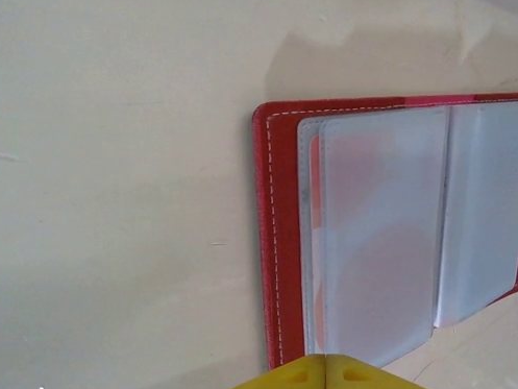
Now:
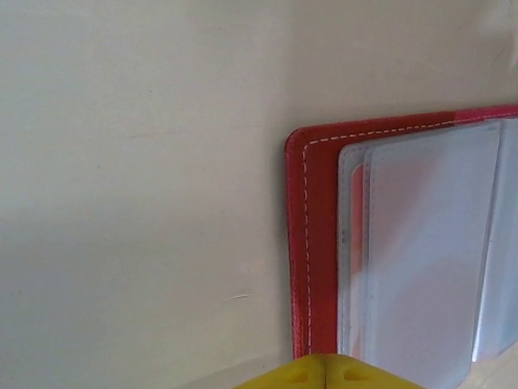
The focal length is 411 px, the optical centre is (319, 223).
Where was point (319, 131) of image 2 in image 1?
[281, 106]
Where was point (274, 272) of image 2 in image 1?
[245, 225]
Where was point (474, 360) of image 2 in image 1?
[437, 326]
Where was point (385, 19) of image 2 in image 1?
[338, 16]
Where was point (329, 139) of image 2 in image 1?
[290, 112]
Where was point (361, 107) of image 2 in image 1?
[319, 89]
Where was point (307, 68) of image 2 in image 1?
[271, 54]
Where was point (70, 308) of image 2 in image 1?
[75, 237]
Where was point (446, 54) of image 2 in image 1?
[397, 47]
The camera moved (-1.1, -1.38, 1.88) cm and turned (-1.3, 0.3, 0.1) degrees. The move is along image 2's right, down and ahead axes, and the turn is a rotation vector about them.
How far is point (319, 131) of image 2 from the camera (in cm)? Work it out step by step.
In image 1: (281, 106)
Lens distortion: small
Without the rotation = (281, 106) rotated by (1.3, -0.3, -0.1) degrees = (278, 96)
Shift in x = 278 - 319 = -41 px
Pixels from centre = 278 - 319 = -41 px
Depth = (focal length × move right - pixels from centre × move ahead) / shift = (411 × (-1.1) - (-41) × 1.88) / (-41) = (-452.1 - (-77.08)) / (-41) = -375.02 / (-41) = 9.1 cm
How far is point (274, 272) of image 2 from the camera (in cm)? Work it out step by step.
In image 1: (245, 225)
Lens distortion: small
Without the rotation = (245, 225) rotated by (1.3, -0.3, -0.1) degrees = (243, 216)
Shift in y = 216 - 272 = -56 px
Pixels from centre = 216 - 223 = -7 px
Depth = (focal length × move down - pixels from centre × move ahead) / shift = (411 × (-1.38) - (-7) × 1.88) / (-56) = (-567.18 - (-13.16)) / (-56) = -554.02 / (-56) = 9.9 cm
